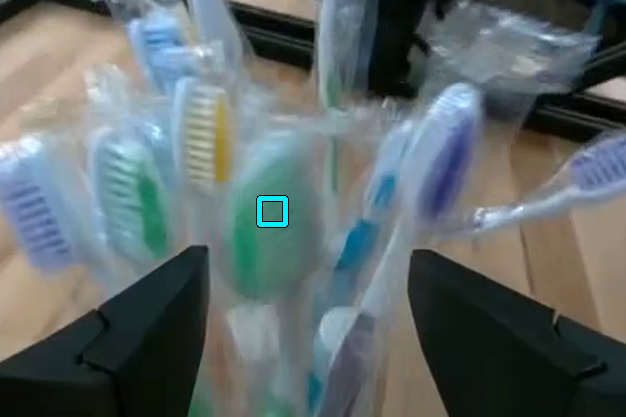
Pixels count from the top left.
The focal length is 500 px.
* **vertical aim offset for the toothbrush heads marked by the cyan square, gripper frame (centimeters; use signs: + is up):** +0.6
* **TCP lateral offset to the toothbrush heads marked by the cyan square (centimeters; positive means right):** -0.9
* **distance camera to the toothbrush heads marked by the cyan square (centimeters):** 12.9
